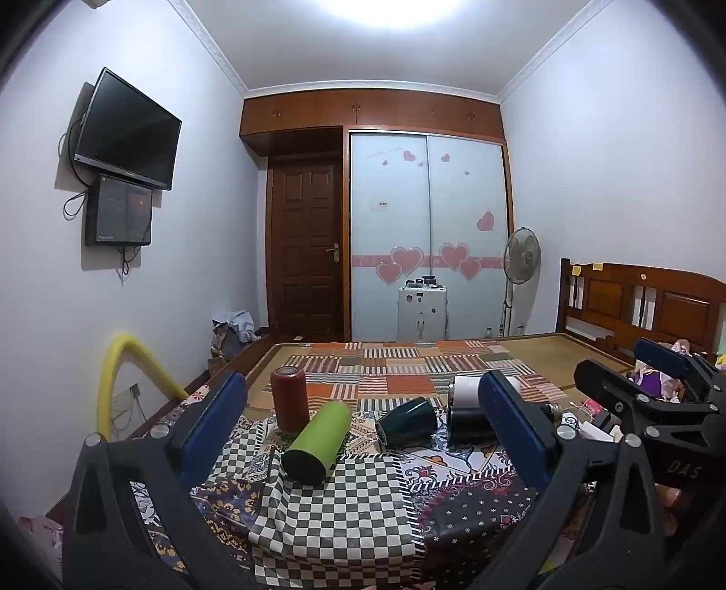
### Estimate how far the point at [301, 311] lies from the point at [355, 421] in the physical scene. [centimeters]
~260.1 cm

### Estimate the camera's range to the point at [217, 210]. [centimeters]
Somewhere near 193.7 cm.

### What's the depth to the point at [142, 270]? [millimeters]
That's 1089 mm.

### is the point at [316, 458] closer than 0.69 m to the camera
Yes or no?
Yes.

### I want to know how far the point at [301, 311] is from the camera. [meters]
3.010 m or so.

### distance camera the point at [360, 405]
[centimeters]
I'd estimate 88.8 cm.

